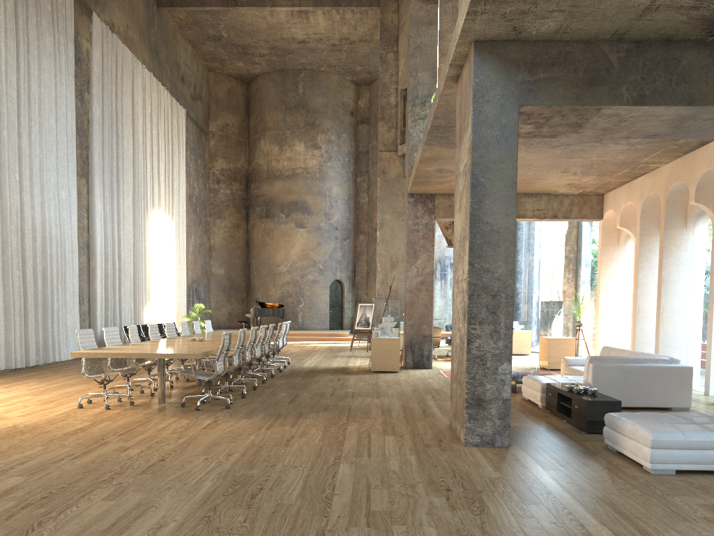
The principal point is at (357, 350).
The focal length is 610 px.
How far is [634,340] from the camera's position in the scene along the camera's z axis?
11.7 metres

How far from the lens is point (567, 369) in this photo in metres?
10.7

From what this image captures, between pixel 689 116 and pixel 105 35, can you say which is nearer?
pixel 689 116

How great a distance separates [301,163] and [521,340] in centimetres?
1371

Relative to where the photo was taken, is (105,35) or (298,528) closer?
(298,528)

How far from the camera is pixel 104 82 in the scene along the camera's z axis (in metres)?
16.0

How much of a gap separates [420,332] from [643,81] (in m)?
8.27

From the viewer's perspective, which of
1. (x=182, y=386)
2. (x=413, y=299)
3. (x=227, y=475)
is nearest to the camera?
(x=227, y=475)

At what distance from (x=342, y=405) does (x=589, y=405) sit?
10.8ft

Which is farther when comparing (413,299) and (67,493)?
(413,299)

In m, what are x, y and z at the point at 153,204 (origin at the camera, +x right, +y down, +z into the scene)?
(-6.54, -4.68, 19.65)

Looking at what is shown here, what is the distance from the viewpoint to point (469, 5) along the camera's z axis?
5.09 metres

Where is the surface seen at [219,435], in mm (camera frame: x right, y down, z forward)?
(-1442, 881, 6414)

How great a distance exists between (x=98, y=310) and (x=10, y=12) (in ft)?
22.3

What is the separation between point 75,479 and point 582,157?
8984 millimetres

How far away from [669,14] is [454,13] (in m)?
12.4

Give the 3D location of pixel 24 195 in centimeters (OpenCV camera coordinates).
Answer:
(-672, -314, 1236)

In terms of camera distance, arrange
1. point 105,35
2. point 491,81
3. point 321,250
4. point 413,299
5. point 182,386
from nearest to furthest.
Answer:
point 491,81 < point 182,386 < point 413,299 < point 105,35 < point 321,250

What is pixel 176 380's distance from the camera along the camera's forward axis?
11.2 m

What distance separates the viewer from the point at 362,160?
93.5 ft

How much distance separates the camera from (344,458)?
546 centimetres

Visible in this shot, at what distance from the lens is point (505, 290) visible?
5904mm

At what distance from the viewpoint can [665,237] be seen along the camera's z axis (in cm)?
1057
